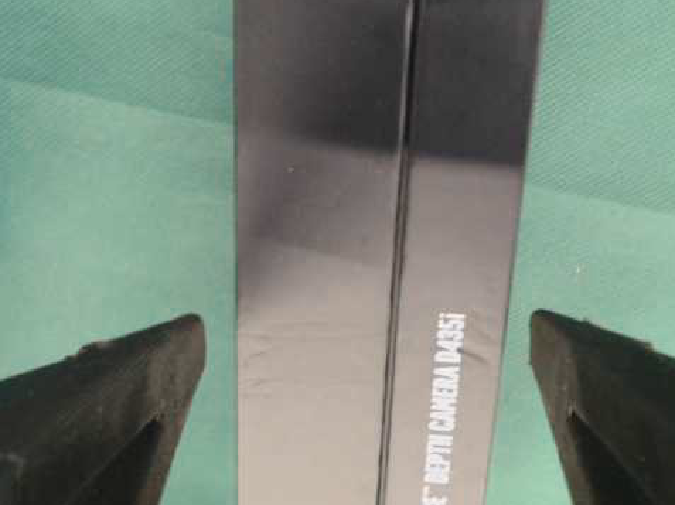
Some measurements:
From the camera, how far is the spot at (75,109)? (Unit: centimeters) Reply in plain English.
The z-distance from the camera to the spot at (75,109) is 26.1 cm.
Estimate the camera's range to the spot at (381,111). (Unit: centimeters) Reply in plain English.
Along the camera's viewing axis, the spot at (381,111) is 15.9 cm out.
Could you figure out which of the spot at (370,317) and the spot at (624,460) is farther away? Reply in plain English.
Of the pair the spot at (370,317) and the spot at (624,460), the one farther out is the spot at (370,317).
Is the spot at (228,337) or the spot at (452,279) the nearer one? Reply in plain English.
The spot at (228,337) and the spot at (452,279) differ in depth, and the closer of them is the spot at (452,279).
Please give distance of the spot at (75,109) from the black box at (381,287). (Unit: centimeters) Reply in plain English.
A string stretched from the spot at (75,109) to the black box at (381,287) would measure 13.1 cm.
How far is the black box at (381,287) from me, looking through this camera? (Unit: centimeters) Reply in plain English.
The estimated depth of the black box at (381,287) from the camera is 17.0 cm.
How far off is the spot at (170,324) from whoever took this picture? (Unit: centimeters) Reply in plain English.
The camera's distance to the spot at (170,324) comes out to 15.7 cm.
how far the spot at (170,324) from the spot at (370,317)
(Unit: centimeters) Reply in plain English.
The spot at (170,324) and the spot at (370,317) sit about 3.8 cm from each other.
